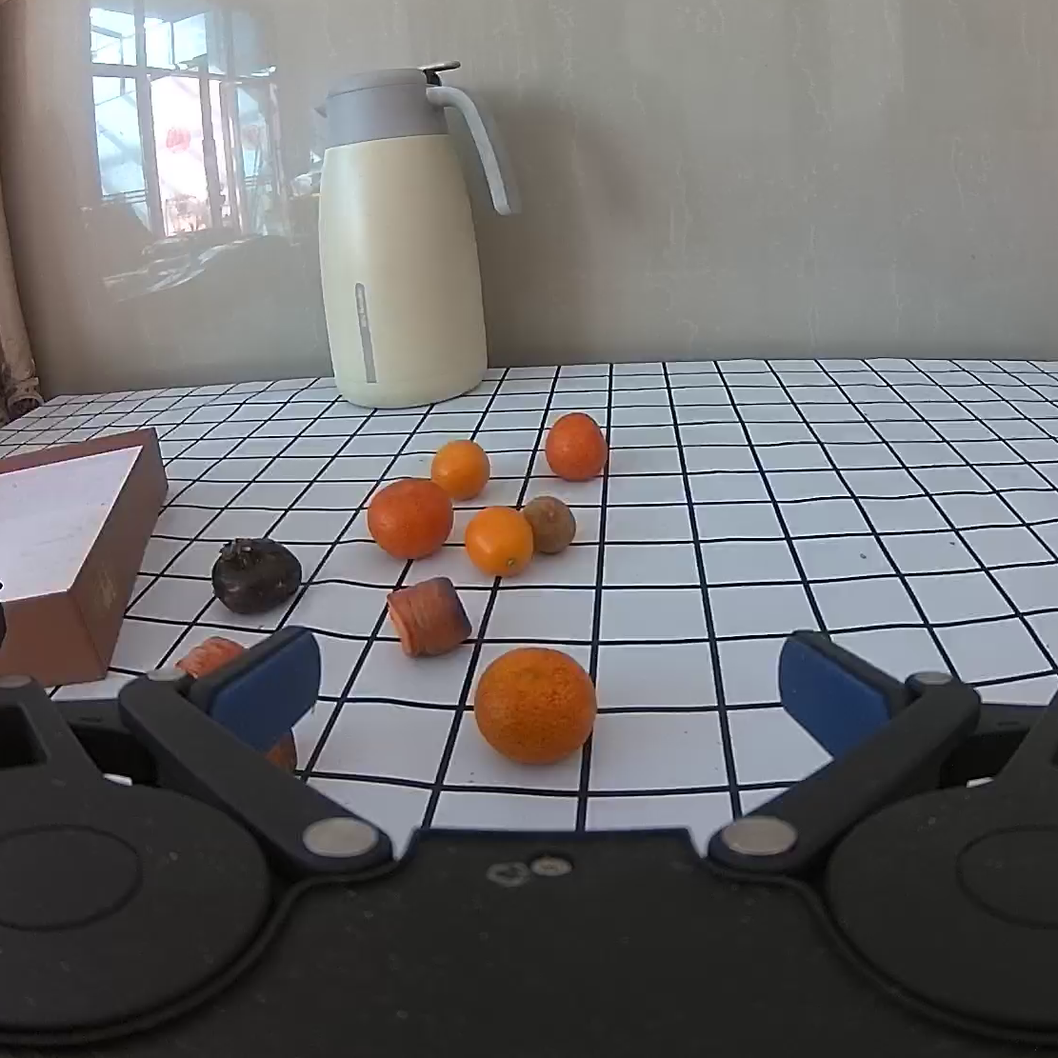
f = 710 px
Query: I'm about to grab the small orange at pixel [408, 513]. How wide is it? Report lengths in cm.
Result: Roughly 4.1 cm
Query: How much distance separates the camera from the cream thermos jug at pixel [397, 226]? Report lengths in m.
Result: Roughly 0.501 m
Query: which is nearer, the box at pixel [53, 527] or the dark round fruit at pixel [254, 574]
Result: The dark round fruit
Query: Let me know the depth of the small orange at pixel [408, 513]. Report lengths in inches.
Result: Roughly 12.9 in
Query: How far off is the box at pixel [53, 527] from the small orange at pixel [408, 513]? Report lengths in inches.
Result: Roughly 10.5 in
